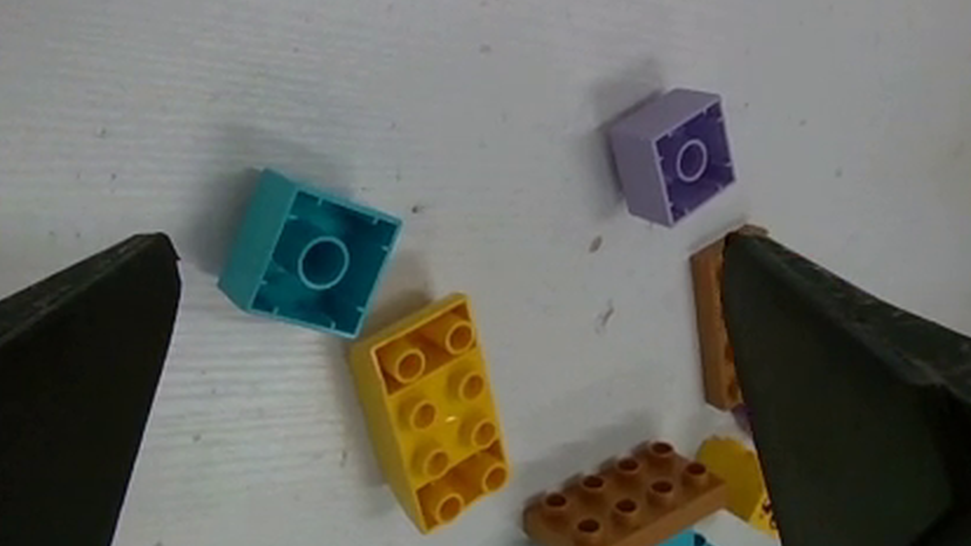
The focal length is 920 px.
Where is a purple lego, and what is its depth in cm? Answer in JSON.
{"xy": [671, 153], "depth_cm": 27.9}
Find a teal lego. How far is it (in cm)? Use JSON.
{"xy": [308, 258], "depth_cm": 22.2}
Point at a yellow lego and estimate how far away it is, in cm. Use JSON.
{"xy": [421, 380], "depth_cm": 24.3}
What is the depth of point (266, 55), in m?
0.221
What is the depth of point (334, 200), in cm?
21.3
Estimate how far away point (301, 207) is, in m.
0.216
